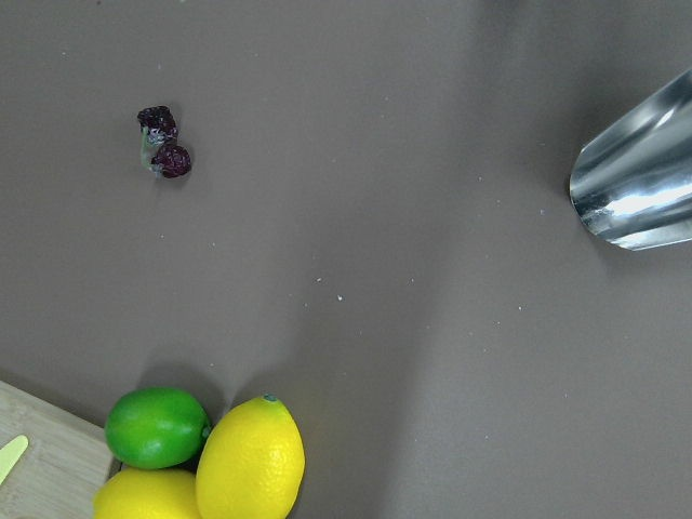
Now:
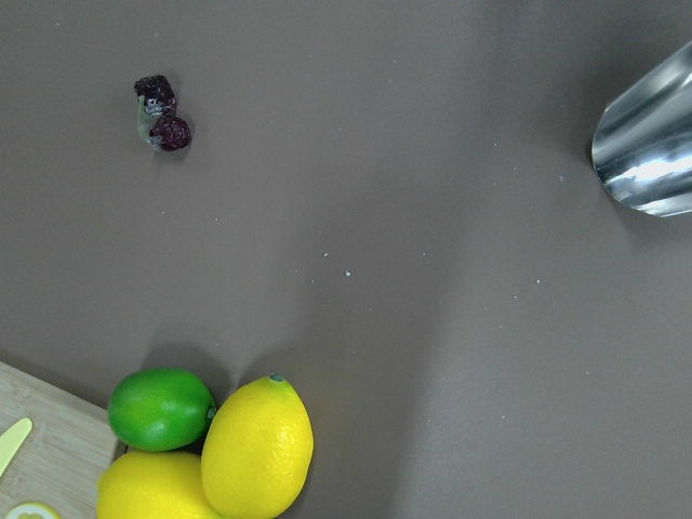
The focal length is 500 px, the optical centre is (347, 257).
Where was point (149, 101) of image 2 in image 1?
[152, 130]
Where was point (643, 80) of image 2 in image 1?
[619, 122]
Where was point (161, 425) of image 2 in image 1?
[157, 443]
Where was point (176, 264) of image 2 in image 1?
[174, 286]
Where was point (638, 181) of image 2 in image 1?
[615, 215]
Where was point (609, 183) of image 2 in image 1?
[586, 217]
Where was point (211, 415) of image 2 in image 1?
[206, 434]
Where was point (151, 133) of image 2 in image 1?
[153, 161]
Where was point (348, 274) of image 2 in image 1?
[340, 298]
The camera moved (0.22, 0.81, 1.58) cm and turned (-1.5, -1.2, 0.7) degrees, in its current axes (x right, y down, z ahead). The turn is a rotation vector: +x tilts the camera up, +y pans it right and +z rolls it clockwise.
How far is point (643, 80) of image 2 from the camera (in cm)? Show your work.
Match in image 1: (619, 122)
Lens distortion: small
With the camera's turn undone = (619, 122) rotated by (1.5, 1.2, -0.7) degrees = (633, 103)
Parallax in y = 103 - 80 = 23 px
Pixels from centre = 103 - 257 = -154 px
Depth = (focal length × move down - pixels from centre × move ahead) / parallax = (500 × 0.81 - (-154) × 1.58) / 23 = (405 - (-243.32)) / 23 = 648.32 / 23 = 28.2 cm
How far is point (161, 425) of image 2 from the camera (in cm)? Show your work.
Match in image 1: (157, 443)
Lens distortion: small
With the camera's turn undone = (157, 443) rotated by (1.5, 1.2, -0.7) degrees = (173, 429)
Parallax in x = 173 - 161 = 12 px
Pixels from centre = 173 - 347 = -174 px
Depth = (focal length × move right - pixels from centre × move ahead) / parallax = (500 × 0.22 - (-174) × 1.58) / 12 = (110 - (-274.92)) / 12 = 384.92 / 12 = 32.1 cm
